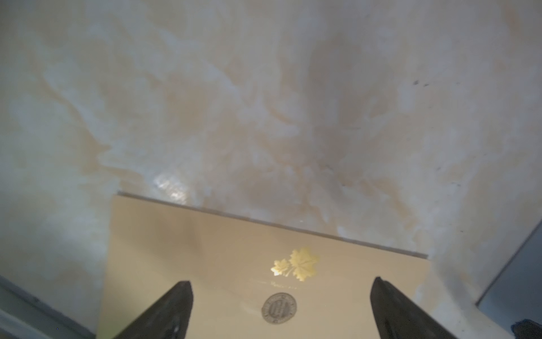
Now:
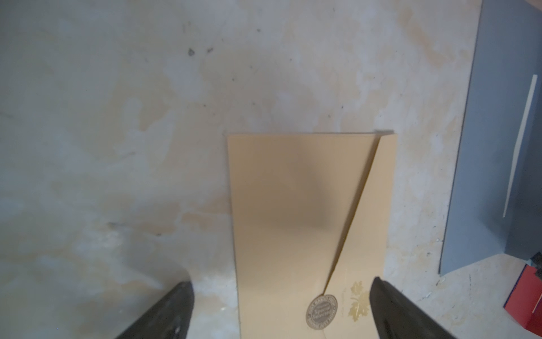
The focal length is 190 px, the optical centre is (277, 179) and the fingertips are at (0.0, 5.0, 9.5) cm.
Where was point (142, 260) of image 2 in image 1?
[327, 196]
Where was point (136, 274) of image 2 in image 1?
[320, 203]
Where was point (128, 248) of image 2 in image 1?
[326, 184]
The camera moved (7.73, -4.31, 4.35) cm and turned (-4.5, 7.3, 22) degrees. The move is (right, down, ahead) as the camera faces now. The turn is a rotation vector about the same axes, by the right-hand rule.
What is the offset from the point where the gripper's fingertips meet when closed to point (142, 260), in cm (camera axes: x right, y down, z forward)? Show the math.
Same point in image 1: (327, 196)
Lens distortion: small
Without the rotation = (327, 196) rotated by (4.5, -7.3, -22) degrees = (302, 166)
Disparity in x = 302 − 142 = 160 px
Pixels from centre = 302 − 277 = 25 px
Depth = (focal length × move right − pixels from centre × move ahead) ÷ disparity = (190 × 7.73 − 25 × 4.35) ÷ 160 = (1468.7 − 108.75) ÷ 160 = 1359.95 ÷ 160 = 8.5 cm
Right of the camera ≈ -6.1 cm
Down from the camera ≈ 3.4 cm
Offset = (right, down, depth) − fingertips = (-6.1, 3.4, 8.5) − (0.0, 5.0, 9.5) = (-6.1, -1.6, -1.0) cm
Would the fingertips close on that exact spot? no
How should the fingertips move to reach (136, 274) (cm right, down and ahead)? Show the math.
Same point in image 1: (320, 203)
Lens distortion: small
Without the rotation = (320, 203) rotated by (4.5, -7.3, -22) degrees = (298, 175)
Disparity in x = 298 − 136 = 162 px
Pixels from centre = 298 − 277 = 21 px
Depth = (focal length × move right − pixels from centre × move ahead) ÷ disparity = (190 × 7.73 − 21 × 4.35) ÷ 162 = (1468.7 − 91.35) ÷ 162 = 1377.35 ÷ 162 = 8.5 cm
Right of the camera ≈ -6.4 cm
Down from the camera ≈ 4.0 cm
Offset = (right, down, depth) − fingertips = (-6.4, 4.0, 8.5) − (0.0, 5.0, 9.5) = (-6.4, -1.0, -1.0) cm
Would the fingertips close on that exact spot? no
